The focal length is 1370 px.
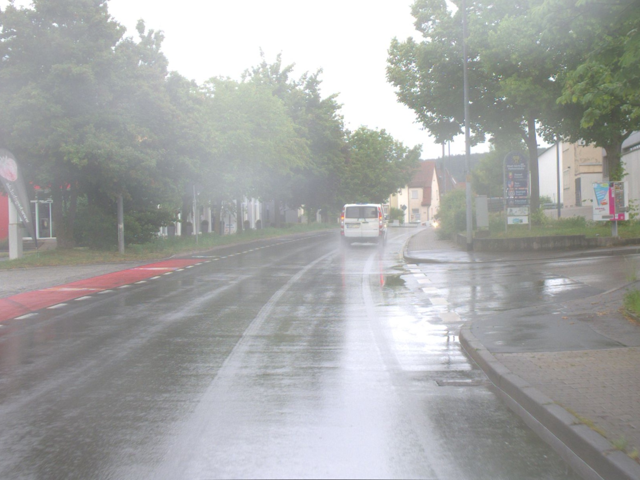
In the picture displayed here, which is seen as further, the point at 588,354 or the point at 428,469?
the point at 588,354

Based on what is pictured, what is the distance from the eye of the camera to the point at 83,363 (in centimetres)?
4123

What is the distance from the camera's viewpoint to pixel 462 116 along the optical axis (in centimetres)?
4459

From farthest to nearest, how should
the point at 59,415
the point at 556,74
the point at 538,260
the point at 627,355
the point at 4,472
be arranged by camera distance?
1. the point at 556,74
2. the point at 538,260
3. the point at 627,355
4. the point at 59,415
5. the point at 4,472

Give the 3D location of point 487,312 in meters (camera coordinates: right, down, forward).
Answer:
(2.45, 1.05, 20.06)

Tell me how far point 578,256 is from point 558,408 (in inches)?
997

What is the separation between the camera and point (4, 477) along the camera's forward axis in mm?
8030

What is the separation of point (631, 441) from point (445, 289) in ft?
55.5

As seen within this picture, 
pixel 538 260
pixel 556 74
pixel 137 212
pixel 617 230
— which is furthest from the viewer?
pixel 137 212

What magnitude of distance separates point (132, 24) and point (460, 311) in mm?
27343

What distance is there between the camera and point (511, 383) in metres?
11.7

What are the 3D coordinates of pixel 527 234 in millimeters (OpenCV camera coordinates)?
(5991, -160, 39597)

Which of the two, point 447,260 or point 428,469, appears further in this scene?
point 447,260

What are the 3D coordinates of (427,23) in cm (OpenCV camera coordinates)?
(340, -681, 4345)

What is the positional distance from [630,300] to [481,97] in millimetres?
23036

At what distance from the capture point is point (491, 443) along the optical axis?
9307 millimetres

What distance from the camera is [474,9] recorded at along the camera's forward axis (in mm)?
43510

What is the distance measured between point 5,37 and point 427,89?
1336cm

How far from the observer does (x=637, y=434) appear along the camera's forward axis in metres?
8.83

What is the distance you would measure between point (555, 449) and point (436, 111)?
116 feet

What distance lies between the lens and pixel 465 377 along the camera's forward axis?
1280cm

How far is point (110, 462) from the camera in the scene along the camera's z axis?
27.9 ft

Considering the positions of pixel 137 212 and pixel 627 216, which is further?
pixel 137 212
